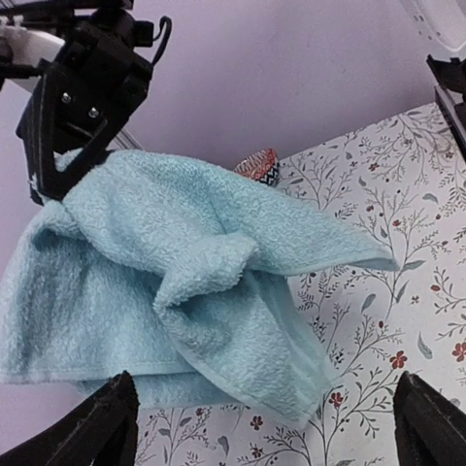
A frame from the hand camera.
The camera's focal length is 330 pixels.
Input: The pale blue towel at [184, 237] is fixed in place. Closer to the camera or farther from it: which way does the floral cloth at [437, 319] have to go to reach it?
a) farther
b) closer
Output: b
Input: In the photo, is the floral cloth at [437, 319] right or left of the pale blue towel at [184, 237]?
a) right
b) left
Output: a
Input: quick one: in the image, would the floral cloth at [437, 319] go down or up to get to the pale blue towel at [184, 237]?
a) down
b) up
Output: b
